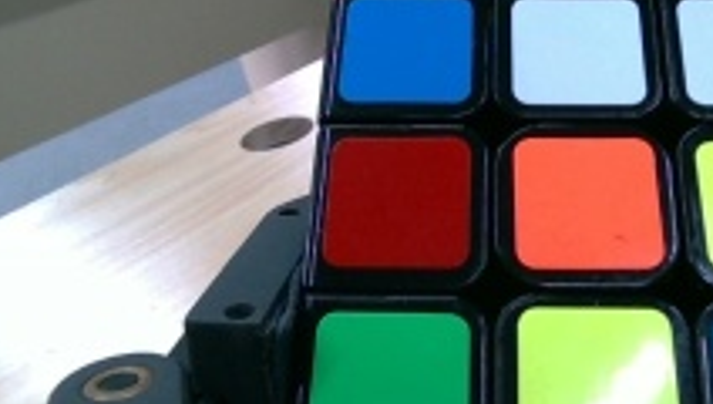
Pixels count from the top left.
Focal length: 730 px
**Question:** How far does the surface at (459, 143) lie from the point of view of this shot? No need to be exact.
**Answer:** 87 millimetres

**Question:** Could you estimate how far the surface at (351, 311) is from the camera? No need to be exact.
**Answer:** 81 millimetres

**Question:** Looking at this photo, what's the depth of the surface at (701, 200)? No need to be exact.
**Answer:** 78 millimetres

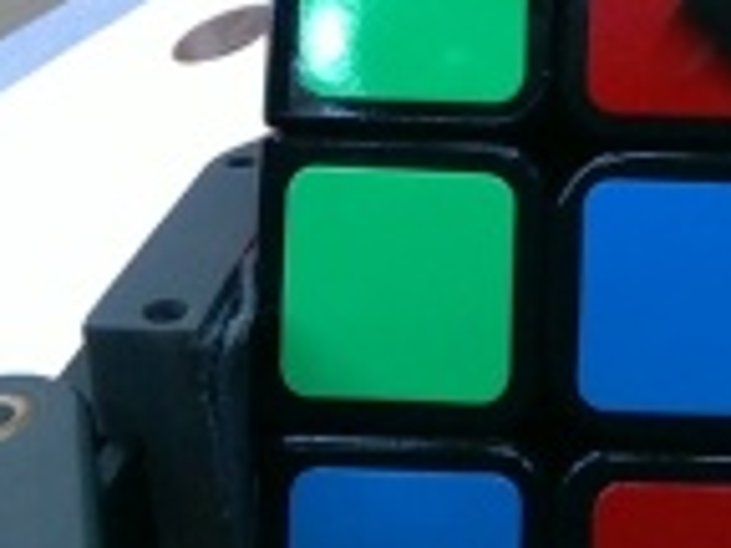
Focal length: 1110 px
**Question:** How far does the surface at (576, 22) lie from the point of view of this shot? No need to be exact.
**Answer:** 72 millimetres

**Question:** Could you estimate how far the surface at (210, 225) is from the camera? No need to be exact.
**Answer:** 85 millimetres

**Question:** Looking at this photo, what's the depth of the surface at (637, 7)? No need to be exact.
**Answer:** 71 millimetres

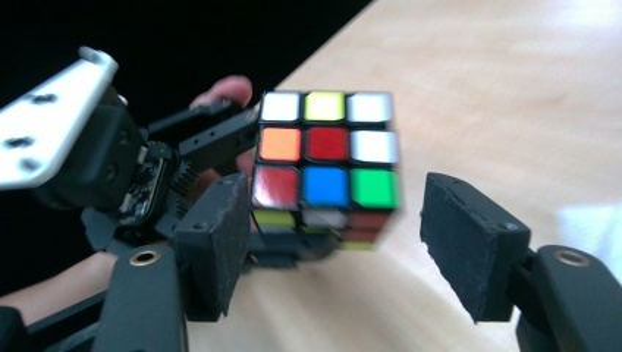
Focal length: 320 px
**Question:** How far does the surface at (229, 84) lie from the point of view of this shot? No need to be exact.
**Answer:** 192 millimetres

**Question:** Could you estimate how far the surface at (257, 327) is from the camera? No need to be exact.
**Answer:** 246 millimetres

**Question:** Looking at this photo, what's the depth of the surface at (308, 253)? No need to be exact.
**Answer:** 135 millimetres

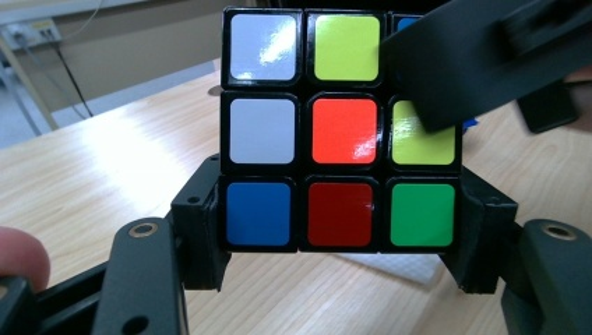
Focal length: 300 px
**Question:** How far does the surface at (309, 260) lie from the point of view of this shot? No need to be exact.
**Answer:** 202 millimetres

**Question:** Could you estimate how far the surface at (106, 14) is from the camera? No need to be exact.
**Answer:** 1278 millimetres

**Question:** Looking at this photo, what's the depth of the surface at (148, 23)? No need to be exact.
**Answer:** 1406 millimetres

